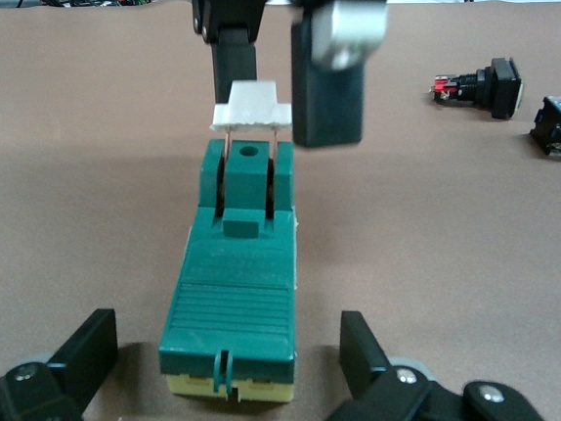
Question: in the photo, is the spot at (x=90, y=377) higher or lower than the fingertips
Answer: Lower

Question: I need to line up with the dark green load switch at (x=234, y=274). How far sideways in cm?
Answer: right 0.4

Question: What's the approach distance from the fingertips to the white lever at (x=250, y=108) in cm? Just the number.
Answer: 2.8

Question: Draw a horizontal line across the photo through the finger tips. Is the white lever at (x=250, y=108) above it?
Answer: Yep

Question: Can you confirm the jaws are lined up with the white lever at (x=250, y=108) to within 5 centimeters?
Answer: Nope

